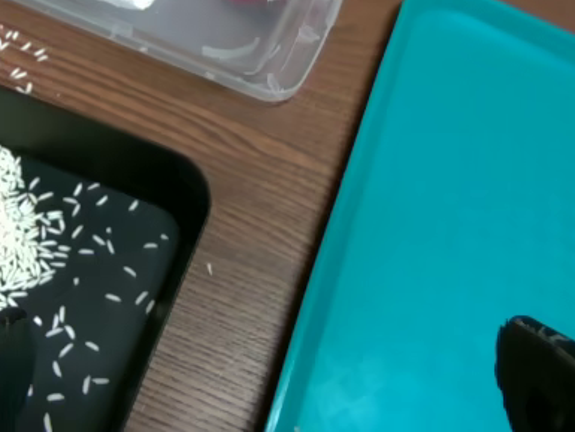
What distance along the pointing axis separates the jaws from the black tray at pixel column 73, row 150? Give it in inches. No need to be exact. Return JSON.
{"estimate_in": 5}
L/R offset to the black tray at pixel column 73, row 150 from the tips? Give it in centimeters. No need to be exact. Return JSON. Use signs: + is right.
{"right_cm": -9}
